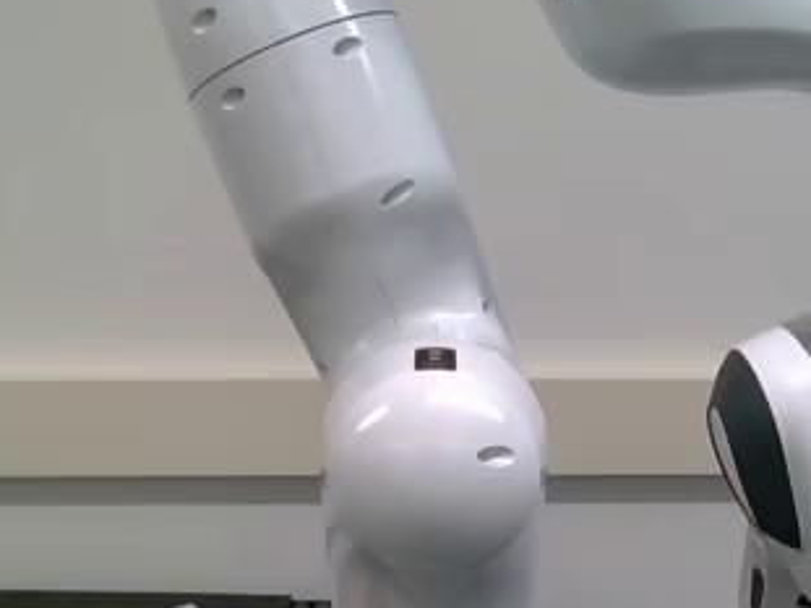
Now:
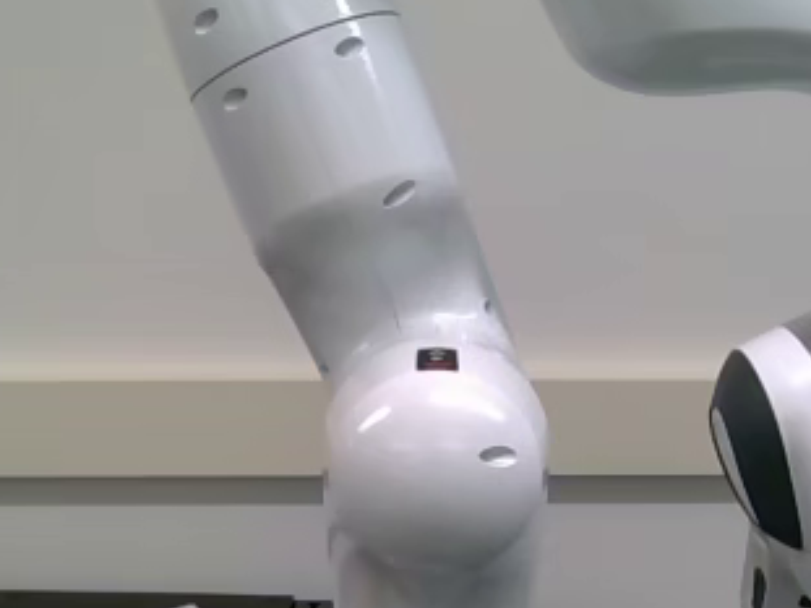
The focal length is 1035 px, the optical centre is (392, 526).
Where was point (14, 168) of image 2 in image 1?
out of view
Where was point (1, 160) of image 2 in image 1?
out of view
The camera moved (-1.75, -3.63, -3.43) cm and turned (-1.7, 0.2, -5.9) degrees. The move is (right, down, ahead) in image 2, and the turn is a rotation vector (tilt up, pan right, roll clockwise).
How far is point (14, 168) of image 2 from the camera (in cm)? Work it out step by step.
Same point in image 1: out of view, so can't triangulate
Estimated depth ≈ 67.9 cm
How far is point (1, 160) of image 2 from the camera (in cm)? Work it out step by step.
Same point in image 1: out of view, so can't triangulate
Estimated depth ≈ 67.8 cm
